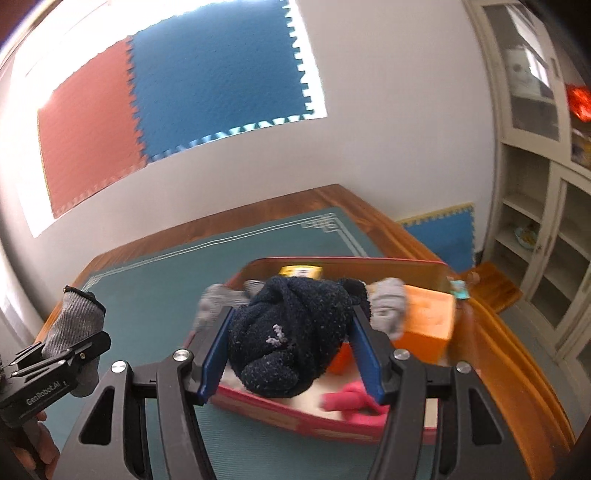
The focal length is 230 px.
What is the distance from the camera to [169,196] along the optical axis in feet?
2.120

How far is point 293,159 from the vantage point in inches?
25.88

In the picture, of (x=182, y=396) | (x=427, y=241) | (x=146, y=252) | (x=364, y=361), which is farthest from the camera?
(x=427, y=241)

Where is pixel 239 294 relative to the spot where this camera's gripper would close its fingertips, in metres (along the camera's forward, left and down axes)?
(0.061, 0.045, 0.000)

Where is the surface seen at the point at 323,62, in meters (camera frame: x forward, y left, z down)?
(0.509, -0.100, -0.583)

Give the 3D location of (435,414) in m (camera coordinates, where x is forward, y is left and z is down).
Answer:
(0.125, -0.122, 0.137)

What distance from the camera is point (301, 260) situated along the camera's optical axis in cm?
27.5

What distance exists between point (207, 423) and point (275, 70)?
79.9cm

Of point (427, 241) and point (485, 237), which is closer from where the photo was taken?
point (427, 241)

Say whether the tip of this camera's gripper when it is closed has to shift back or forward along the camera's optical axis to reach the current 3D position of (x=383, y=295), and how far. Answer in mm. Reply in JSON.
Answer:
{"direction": "forward", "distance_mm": 34}

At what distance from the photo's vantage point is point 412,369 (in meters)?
0.061

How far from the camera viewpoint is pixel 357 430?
4.21 inches

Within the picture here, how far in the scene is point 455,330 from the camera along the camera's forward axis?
16.8 centimetres

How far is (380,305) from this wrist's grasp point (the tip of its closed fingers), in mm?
71

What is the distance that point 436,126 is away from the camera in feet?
2.097

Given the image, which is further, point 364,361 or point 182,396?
point 364,361

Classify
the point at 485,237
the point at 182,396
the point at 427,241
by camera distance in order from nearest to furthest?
the point at 182,396
the point at 427,241
the point at 485,237

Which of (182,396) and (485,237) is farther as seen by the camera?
(485,237)

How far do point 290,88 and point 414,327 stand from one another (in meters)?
0.689

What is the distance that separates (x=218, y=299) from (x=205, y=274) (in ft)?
0.774

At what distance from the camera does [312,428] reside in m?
0.129

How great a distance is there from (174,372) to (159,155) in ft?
2.456

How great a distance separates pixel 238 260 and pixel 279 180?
1.207 feet

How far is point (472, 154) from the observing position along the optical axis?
2.323 feet

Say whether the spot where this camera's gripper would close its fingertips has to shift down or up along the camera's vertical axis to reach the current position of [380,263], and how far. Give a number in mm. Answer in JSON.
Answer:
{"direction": "up", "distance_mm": 25}

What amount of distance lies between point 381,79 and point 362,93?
0.098 metres

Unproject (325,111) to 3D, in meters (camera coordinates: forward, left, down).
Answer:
(0.594, -0.106, -0.434)
